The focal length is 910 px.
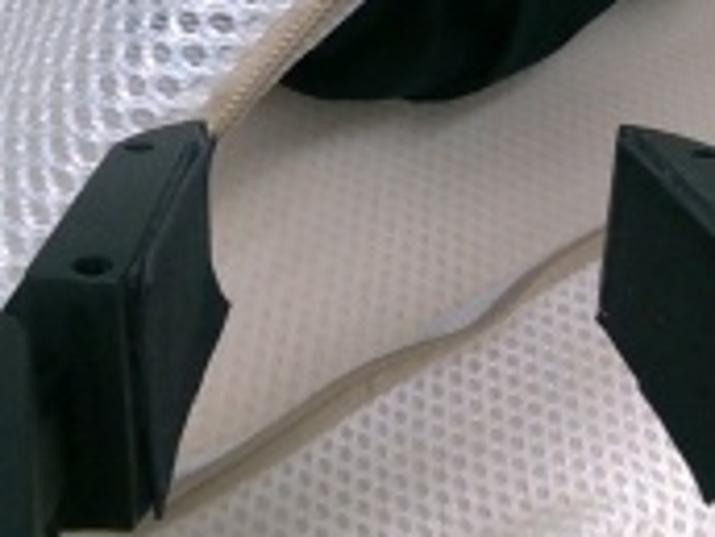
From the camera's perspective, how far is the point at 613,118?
216 mm

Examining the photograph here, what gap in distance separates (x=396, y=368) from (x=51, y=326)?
117mm

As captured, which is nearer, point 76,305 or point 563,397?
point 76,305

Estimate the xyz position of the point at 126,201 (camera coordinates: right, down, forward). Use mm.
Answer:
(-22, -6, 85)

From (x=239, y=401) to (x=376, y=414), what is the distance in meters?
0.03

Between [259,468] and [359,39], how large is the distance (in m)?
0.10

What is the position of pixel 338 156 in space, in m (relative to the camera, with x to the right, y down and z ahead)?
(-0.004, -0.026, 0.210)

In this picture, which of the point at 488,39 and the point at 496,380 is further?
the point at 488,39

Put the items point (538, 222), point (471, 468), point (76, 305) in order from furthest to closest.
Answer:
point (538, 222), point (471, 468), point (76, 305)

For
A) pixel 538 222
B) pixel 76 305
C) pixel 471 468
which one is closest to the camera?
pixel 76 305

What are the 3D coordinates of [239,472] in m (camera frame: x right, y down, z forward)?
(-0.022, 0.038, 0.173)

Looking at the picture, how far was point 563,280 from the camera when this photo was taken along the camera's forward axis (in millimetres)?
196

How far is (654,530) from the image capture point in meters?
0.17

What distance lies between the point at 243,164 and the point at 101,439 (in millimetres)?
135

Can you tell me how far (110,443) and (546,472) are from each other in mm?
120

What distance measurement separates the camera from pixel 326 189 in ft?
0.68

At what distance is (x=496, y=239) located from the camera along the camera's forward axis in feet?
0.66

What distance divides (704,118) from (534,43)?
0.159 ft

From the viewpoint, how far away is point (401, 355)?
0.614 feet

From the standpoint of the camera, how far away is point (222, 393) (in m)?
0.18

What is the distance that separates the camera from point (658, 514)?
0.18m

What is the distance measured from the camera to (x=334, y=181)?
0.678ft
